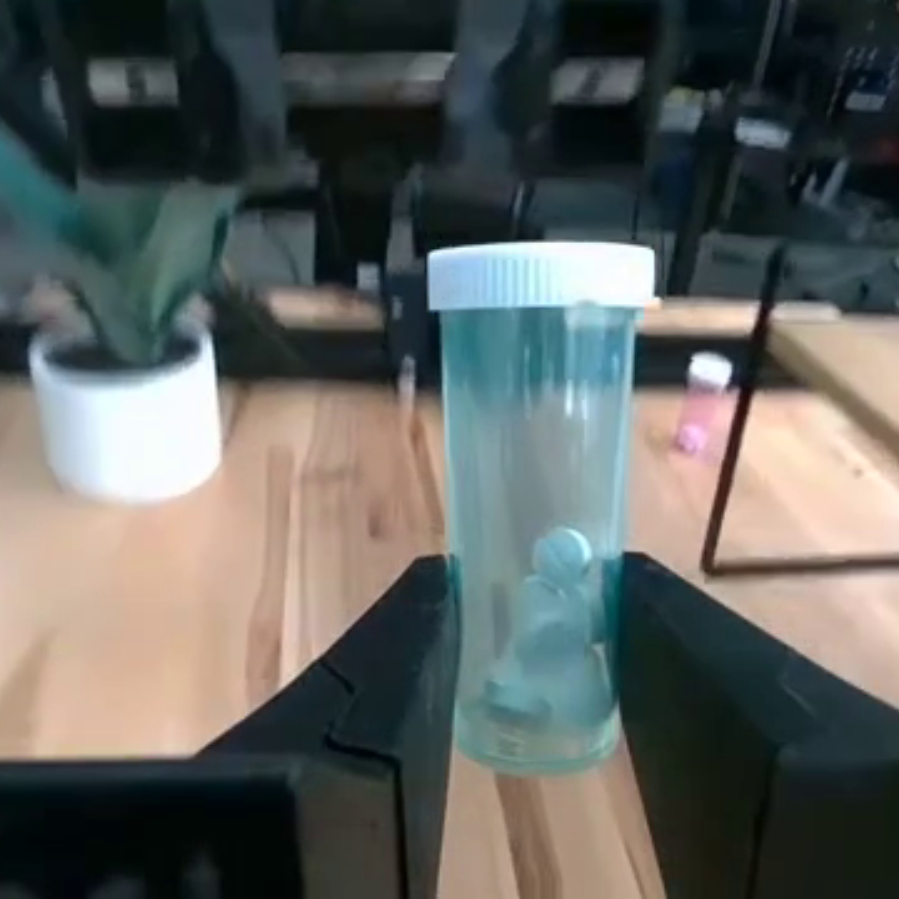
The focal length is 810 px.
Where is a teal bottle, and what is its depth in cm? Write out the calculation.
Location: (533, 500)
Edge pixels: (540, 243), (540, 772)
Span in the image = 772 − 243 = 529 px
Actual span ≈ 6.5 cm
Depth = focal length × actual span ÷ span in the image = 810 × 6.5 ÷ 529 = 10.0 cm
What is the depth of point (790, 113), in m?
2.159
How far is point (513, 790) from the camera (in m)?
0.321
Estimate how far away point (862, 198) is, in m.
3.005
